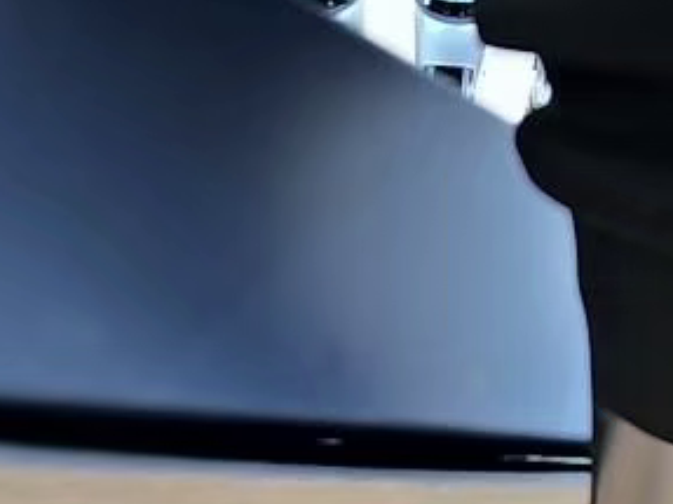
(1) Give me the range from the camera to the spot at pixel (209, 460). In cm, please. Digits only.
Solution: 9.3
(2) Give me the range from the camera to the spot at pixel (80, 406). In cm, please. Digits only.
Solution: 8.5
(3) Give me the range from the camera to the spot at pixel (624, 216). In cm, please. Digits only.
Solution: 6.5
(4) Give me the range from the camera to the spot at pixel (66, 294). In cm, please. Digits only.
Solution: 8.1
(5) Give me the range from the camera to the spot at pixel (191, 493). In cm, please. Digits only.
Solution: 10.4
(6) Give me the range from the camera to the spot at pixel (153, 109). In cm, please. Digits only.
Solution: 8.9
